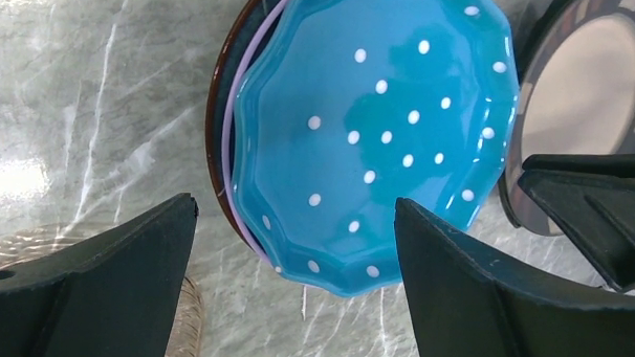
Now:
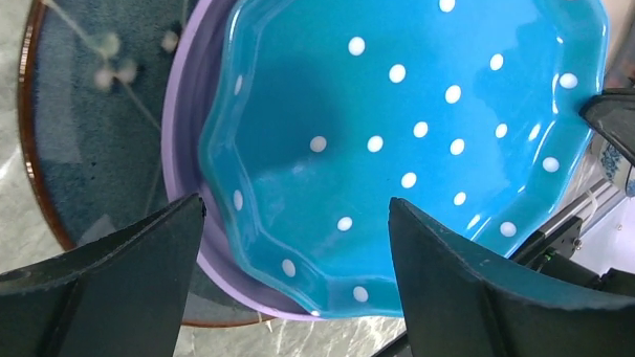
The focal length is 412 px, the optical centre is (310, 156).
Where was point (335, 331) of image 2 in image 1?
[354, 341]
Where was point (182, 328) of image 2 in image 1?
[239, 289]
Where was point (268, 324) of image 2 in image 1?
[303, 311]
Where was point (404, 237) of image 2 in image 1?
on the gripper
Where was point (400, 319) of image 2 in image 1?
[411, 353]
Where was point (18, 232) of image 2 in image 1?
[164, 170]
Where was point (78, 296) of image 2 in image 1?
on the gripper
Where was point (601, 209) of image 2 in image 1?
hidden
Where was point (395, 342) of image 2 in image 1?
out of view
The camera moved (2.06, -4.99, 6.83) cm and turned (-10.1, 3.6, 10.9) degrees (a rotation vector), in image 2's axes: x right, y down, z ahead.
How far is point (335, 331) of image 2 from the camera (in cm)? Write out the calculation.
Match in image 1: (354, 341)
Lens distortion: small
With the camera's turn undone = (354, 341) rotated by (10.1, -3.6, -10.9) degrees = (352, 251)
Shift in y = 251 − 331 = -80 px
Pixels from centre = 251 − 156 = 95 px
Depth = (focal length × move down − pixels from centre × move ahead) / shift = (412 × (-4.99) − 95 × 6.83) / (-80) = (-2055.88 − 648.85) / (-80) = -2704.73 / (-80) = 33.8 cm
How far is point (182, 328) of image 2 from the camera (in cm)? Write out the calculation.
Match in image 1: (239, 289)
Lens distortion: small
With the camera's turn undone = (239, 289) rotated by (10.1, -3.6, -10.9) degrees = (235, 227)
Shift in y = 227 − 328 = -101 px
Pixels from centre = 227 − 156 = 71 px
Depth = (focal length × move down − pixels from centre × move ahead) / shift = (412 × (-4.99) − 71 × 6.83) / (-101) = (-2055.88 − 484.93) / (-101) = -2540.81 / (-101) = 25.2 cm
